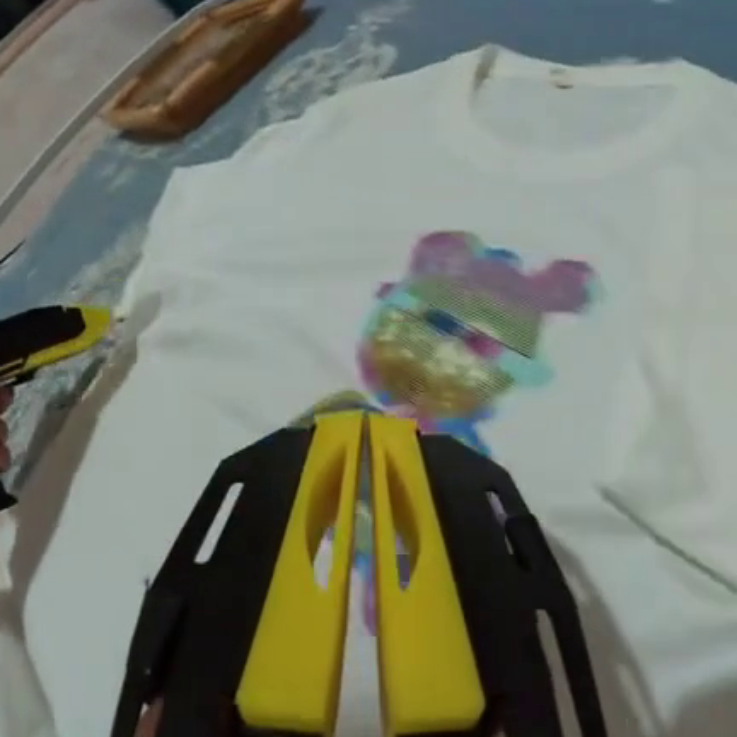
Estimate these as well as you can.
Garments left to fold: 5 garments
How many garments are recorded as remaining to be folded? There are 5 garments remaining to be folded.
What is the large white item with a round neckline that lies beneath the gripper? It is a white T-shirt.
For the white T-shirt at (630,282) and the spot at pixel (703,608), how much farther from the camera is the first? ~10.5 centimeters.
Now find how far the spot at pixel (236,371) is from the white T-shirt at (630,282). ~28.9 centimeters.
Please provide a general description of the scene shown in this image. A garment is spread out on a blue and whitish patterned surface, with a colourful cartoon bear printed on its front. A black and yellow gripper extends over it from the bottom of the view, and part of another black and yellow device is visible at the left edge. A brown object lies on the surface near the upper left.
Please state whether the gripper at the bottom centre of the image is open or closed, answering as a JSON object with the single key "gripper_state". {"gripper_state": "closed"}
